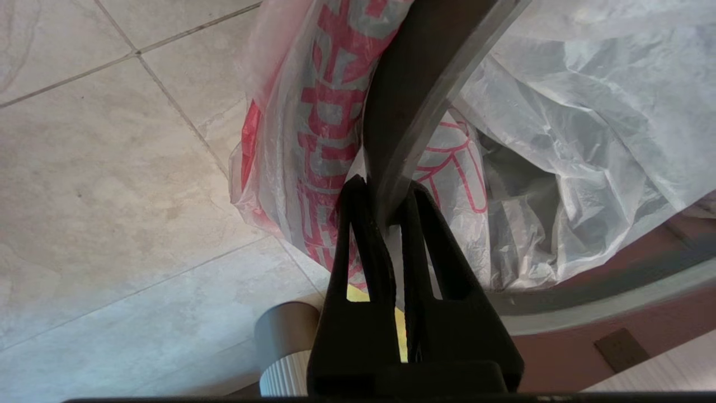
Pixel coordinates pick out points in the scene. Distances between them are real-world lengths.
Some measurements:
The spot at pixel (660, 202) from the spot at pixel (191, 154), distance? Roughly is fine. approx. 41 centimetres
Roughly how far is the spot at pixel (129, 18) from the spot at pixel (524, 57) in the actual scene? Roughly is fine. approx. 31 centimetres
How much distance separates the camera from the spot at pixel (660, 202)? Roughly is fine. approx. 19 centimetres
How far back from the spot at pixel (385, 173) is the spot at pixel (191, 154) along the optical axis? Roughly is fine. approx. 30 centimetres
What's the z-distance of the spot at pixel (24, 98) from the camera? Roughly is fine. approx. 31 centimetres
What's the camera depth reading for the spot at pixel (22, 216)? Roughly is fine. approx. 39 centimetres
